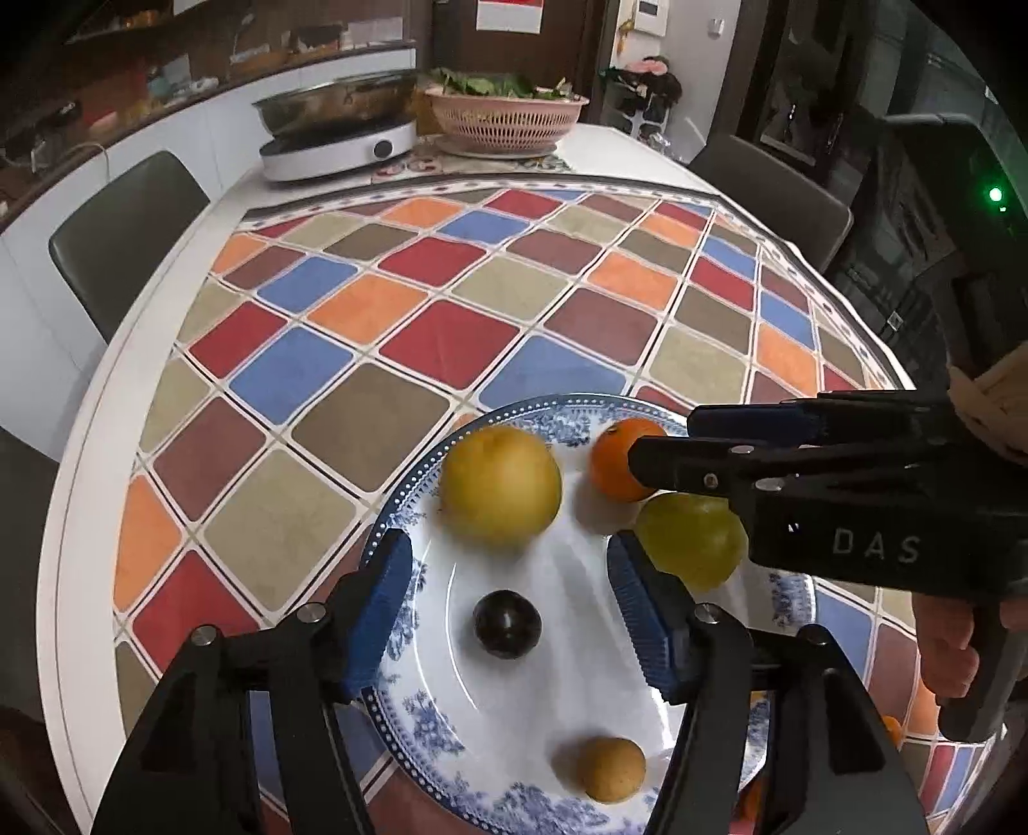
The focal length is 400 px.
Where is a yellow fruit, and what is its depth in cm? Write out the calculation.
Position in the image: (500, 485)
Edge pixels: (440, 468), (559, 508)
Size in the image = √((559 − 440)² + (508 − 468)²) = 126 px
Real size ≈ 5.0 cm
Depth = focal length × real size ÷ size in the image = 400 × 5.0 ÷ 126 = 15.9 cm
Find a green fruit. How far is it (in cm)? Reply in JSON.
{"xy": [691, 537], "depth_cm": 13.2}
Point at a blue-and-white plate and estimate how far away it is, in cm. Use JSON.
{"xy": [412, 617], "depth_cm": 14.1}
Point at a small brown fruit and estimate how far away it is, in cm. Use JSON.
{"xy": [611, 768], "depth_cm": 9.8}
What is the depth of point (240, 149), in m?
0.995
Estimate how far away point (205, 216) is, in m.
0.383
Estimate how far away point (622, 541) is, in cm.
11.2
